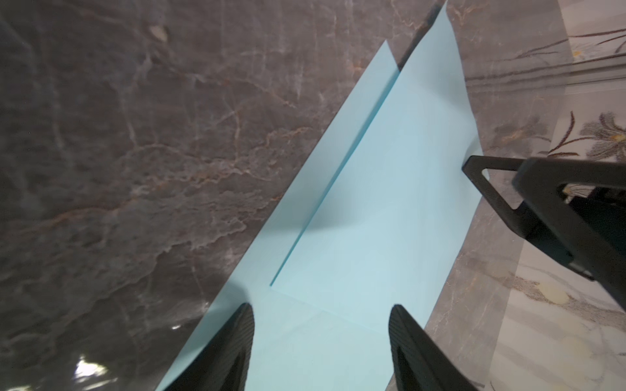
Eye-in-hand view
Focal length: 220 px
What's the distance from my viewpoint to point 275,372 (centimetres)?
The depth is 11.6 centimetres.

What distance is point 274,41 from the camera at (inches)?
The depth is 3.3 inches.

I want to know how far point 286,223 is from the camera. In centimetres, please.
Depth: 10.2 centimetres.

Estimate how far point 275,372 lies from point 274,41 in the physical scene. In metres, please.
Somewhere around 0.147 metres.

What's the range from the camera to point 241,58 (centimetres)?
7.8 centimetres, roughly.

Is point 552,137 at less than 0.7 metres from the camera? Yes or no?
Yes.

